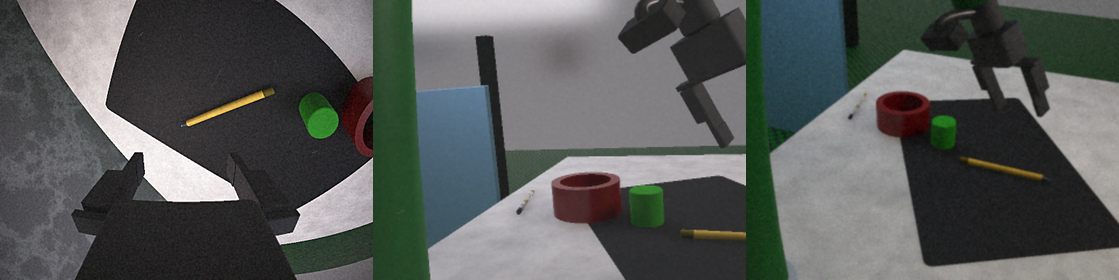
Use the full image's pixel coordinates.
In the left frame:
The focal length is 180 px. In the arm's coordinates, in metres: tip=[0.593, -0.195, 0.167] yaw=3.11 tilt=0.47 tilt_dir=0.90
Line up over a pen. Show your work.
Pen: pixel (230, 106)
Where the gripper would land: (211, 101)
Offset right in the picture ≈ 0.028 m
Offset up in the picture ≈ 0.003 m
Picture right, in the arm's axes = (cos(yaw), sin(yaw)) = (cos(3.11), sin(3.11)) = (-1.000, 0.032)
Picture up, in the arm's axes = (-sin(yaw), cos(yaw)) = (-0.032, -1.000)
Move = offset right × picture right + offset up × picture up = 0.028 × (-1.000, 0.032) + 0.003 × (-0.032, -1.000) = (-0.028, -0.002) m
New position = tip + move = (0.593, -0.195) + (-0.028, -0.002) = (0.565, -0.197) m
Length of the move = √((-0.028)² + (-0.002)²) = 0.028 m
Lined up before moving (within 0.02 m)? 0.028 ≥ 0.02, so no
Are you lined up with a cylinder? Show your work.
Cylinder: pixel (318, 115)
Where the gripper would land: (211, 101)
Offset right in the picture ≈ 0.133 m
Offset up in the picture ≈ 0.034 m (measured in the arm's xy plane; from this camera angle, the point appears below the landing spot)
Picture right, in the arm's axes = (cos(yaw), sin(yaw)) = (cos(3.11), sin(3.11)) = (-1.000, 0.032)
Picture up, in the arm's axes = (-sin(yaw), cos(yaw)) = (-0.032, -1.000)
Move = offset right × picture right + offset up × picture up = 0.133 × (-1.000, 0.032) + 0.034 × (-0.032, -1.000) = (-0.134, -0.030) m
New position = tip + move = (0.593, -0.195) + (-0.134, -0.030) = (0.459, -0.225) m
Length of the move = √((-0.134)² + (-0.030)²) = 0.137 m
Lined up (within 0.02 m)? 0.137 ≥ 0.02, so no
